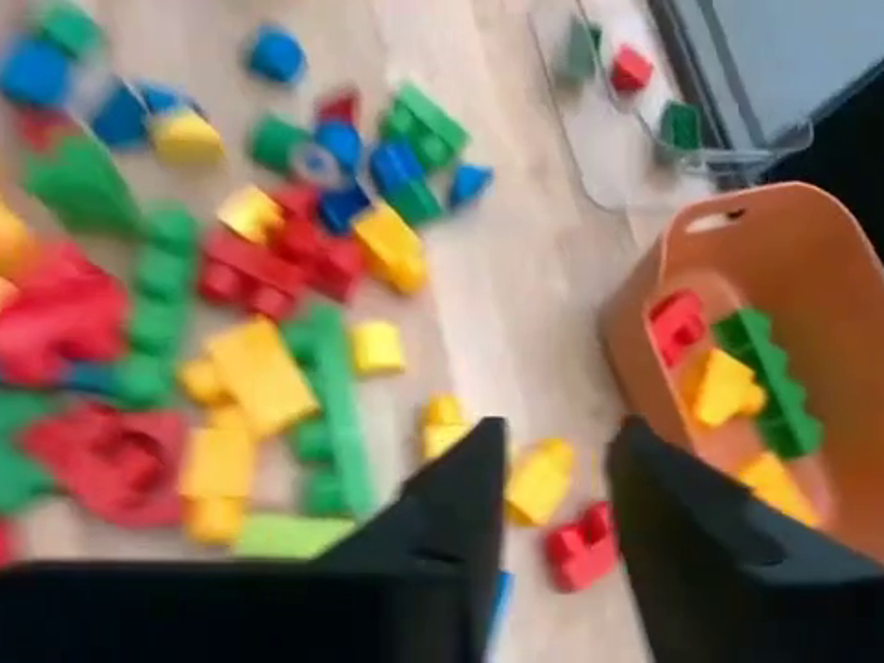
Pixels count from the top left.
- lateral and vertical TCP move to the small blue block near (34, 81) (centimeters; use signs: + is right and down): -30.7, -7.4
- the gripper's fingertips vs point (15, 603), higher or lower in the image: higher
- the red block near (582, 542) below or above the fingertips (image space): below
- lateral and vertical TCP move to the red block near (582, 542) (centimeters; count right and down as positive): 3.9, 21.1
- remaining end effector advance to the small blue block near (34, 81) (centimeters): 30.5
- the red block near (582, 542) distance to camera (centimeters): 39.4
